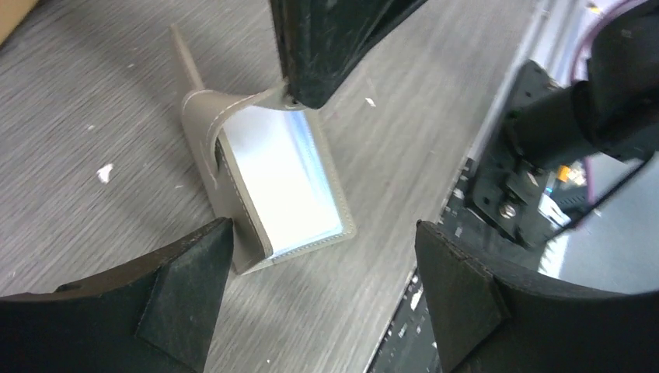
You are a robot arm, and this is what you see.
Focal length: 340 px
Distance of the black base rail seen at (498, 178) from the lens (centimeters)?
Estimated at 29 cm.
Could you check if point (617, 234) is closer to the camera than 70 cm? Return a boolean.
true
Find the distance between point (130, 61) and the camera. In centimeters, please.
20 cm or so.
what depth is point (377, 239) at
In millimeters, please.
Around 235 mm.
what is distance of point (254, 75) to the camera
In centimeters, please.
Looks like 23 cm.
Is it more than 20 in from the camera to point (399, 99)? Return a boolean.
false
